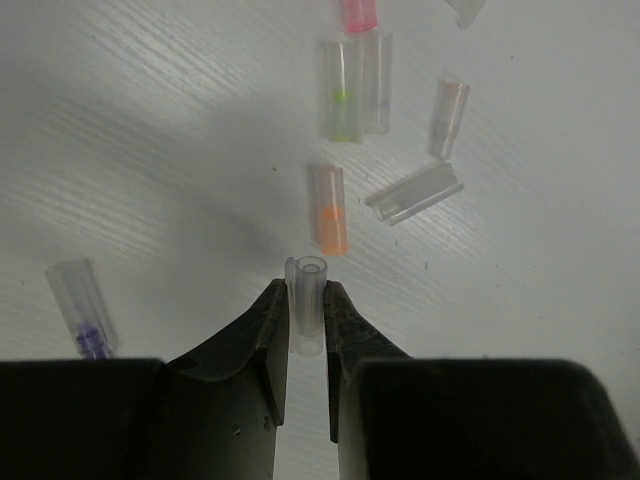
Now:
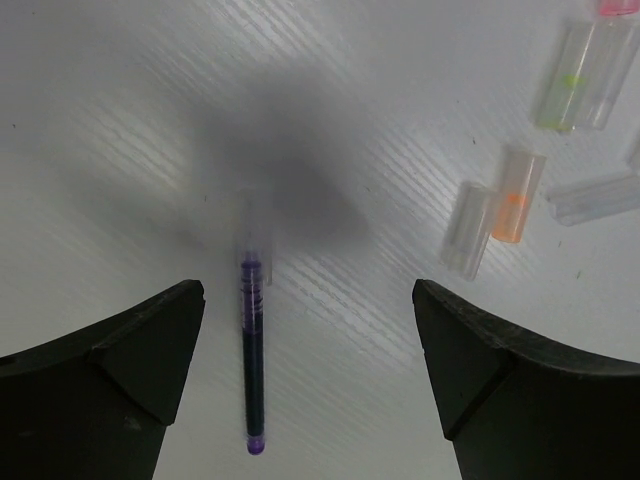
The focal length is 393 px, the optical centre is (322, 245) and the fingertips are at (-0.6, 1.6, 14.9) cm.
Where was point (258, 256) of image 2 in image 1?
[92, 325]
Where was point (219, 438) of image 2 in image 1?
out of view
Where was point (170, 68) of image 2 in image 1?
out of view
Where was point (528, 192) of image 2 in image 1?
[338, 204]
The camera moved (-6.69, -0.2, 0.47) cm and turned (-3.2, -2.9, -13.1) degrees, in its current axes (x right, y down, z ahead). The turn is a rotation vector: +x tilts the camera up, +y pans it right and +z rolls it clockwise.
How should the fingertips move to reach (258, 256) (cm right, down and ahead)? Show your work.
In image 1: (92, 325)
Lens distortion: small
Corrected for the turn = (92, 325) rotated by (3.2, 2.9, 13.1) degrees = (110, 251)
Parallax in x = 110 − 258 = -148 px
Pixels from centre = 110 − 322 = -212 px
Depth = (focal length × move right − pixels from centre × move ahead) ÷ parallax = (393 × (-6.69) − (-212) × 0.47) ÷ (-148) = (-2629.17 − (-99.64)) ÷ (-148) = -2529.53 ÷ (-148) = 17.1 cm
Right of the camera = (x − centre x) × depth ÷ focal length = (258 − 322) × 17.1 ÷ 393 = -2.8 cm
Down from the camera = (y − centre y) × depth ÷ focal length = (256 − 245) × 17.1 ÷ 393 = 0.5 cm
From the fingertips = (right, down, depth) − fingertips = (-2.8, 0.5, 17.1) − (-0.6, 1.6, 14.9) = (-2.2, -1.1, 2.2) cm
Between the fingers? no
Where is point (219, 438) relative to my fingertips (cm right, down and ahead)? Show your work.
In image 1: out of view, so can't triangulate
Depth by eye ≈ 20.5 cm
Right of the camera ≈ -5.5 cm
Down from the camera ≈ 10.2 cm
From the fingertips = (right, down, depth) − fingertips = (-5.5, 10.2, 20.5) − (-0.6, 1.6, 14.9) = (-4.9, 8.6, 5.6) cm
Between the fingers? no
